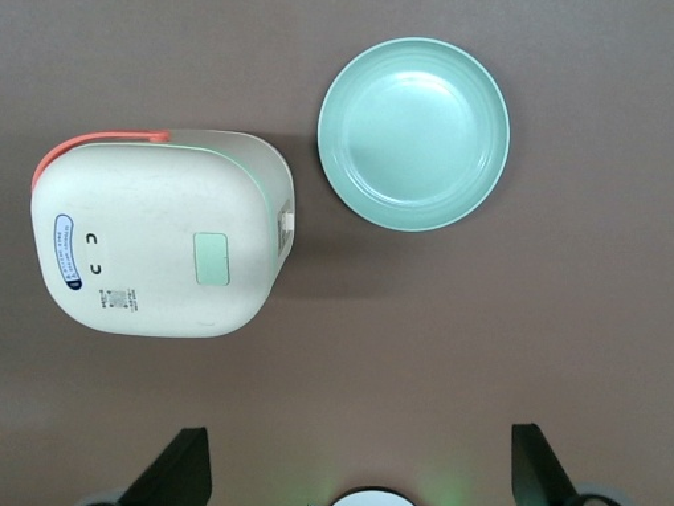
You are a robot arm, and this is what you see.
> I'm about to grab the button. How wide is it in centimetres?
2.6 centimeters, roughly.
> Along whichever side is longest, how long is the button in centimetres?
Somewhere around 4.2 centimeters.
